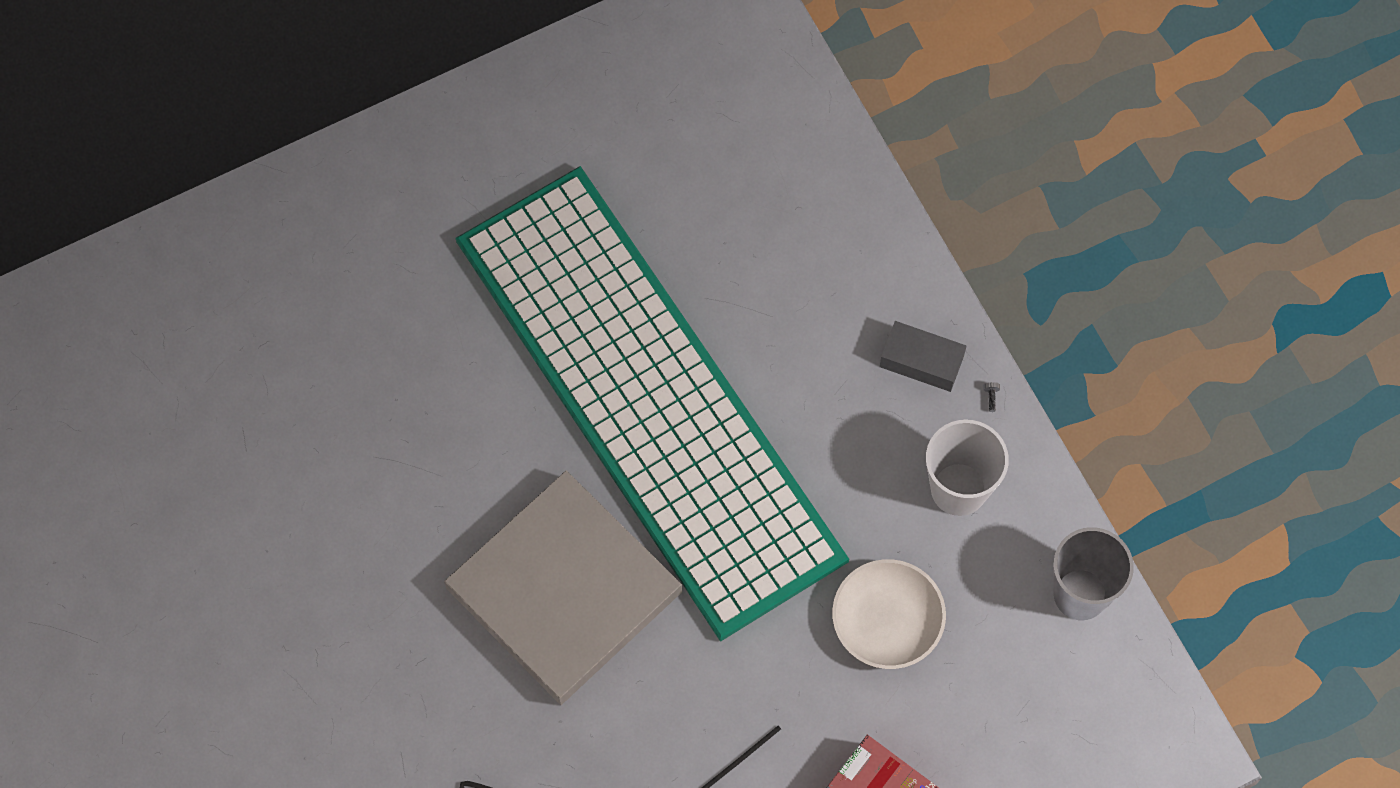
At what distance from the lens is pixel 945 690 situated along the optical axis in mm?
2378

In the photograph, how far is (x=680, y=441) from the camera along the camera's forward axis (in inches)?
96.02

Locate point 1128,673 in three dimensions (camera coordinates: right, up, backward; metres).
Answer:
(0.360, -0.235, -2.383)

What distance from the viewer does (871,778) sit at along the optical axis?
231.6 cm

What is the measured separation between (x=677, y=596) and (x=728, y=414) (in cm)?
16.5

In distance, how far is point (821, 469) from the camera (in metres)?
2.445

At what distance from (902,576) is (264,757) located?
555 mm

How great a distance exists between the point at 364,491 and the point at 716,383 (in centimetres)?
31.7

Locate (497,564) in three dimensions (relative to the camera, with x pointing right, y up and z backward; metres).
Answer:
(-0.171, -0.144, -2.390)

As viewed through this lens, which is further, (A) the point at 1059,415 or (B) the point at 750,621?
(A) the point at 1059,415

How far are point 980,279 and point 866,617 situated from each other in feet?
3.088

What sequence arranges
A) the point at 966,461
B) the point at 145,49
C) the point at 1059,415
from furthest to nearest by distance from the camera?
the point at 1059,415, the point at 966,461, the point at 145,49

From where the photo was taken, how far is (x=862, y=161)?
2545mm

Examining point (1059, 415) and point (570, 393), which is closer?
point (570, 393)

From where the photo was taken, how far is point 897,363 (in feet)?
8.049

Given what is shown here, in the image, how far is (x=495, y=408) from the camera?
8.085ft

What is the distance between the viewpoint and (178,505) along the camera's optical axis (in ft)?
7.986

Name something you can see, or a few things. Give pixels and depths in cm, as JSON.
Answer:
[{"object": "cup", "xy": [965, 465], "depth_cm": 244.2}, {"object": "box", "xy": [563, 587], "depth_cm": 238.3}]
